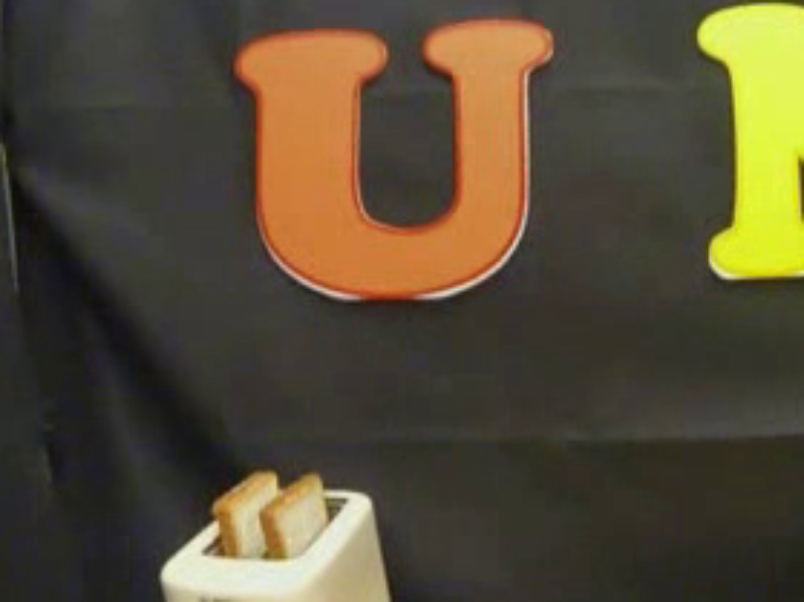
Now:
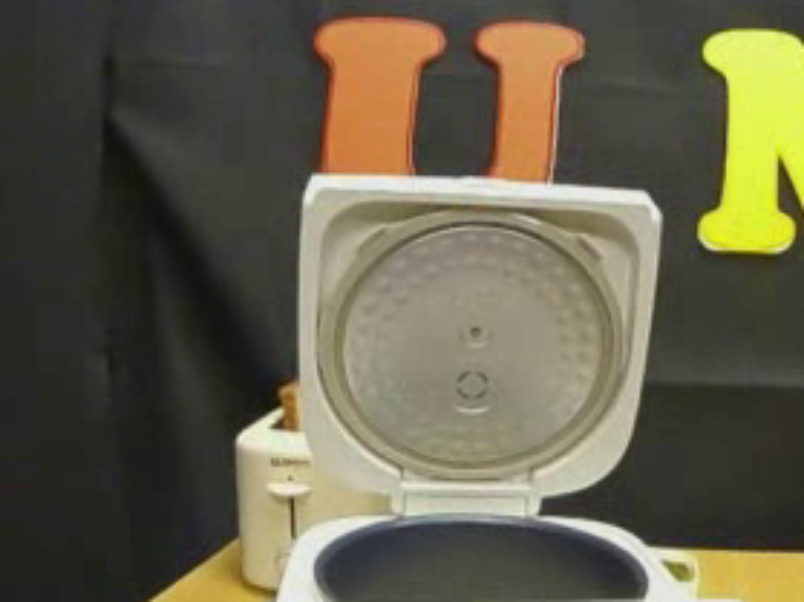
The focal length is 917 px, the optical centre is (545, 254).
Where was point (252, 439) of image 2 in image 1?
[182, 568]
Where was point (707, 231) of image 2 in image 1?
[720, 255]
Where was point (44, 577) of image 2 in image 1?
out of view
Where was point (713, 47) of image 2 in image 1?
[709, 31]
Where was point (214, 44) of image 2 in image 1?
[125, 82]
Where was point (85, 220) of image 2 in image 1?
[3, 297]
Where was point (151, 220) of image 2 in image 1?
[78, 289]
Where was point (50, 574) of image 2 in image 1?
out of view
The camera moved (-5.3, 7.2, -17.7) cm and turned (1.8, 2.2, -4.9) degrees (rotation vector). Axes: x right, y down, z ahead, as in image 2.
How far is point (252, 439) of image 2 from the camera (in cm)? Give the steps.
Same point in image 1: (182, 568)
Lens distortion: too large to triangulate
Depth ≈ 72.7 cm
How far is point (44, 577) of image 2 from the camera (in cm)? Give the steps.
Same point in image 1: out of view, so can't triangulate
Depth ≈ 90.8 cm
